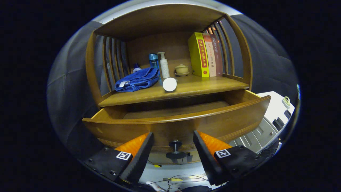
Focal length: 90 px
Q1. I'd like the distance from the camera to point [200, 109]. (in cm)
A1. Approximately 34.8 centimetres.

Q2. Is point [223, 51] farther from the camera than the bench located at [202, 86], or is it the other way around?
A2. Point [223, 51].

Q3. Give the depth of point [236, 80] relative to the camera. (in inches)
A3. Approximately 11.1 inches.

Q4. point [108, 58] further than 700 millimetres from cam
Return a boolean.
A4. False

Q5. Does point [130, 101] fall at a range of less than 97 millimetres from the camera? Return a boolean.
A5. False

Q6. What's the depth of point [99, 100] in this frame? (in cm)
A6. Approximately 24.5 centimetres.

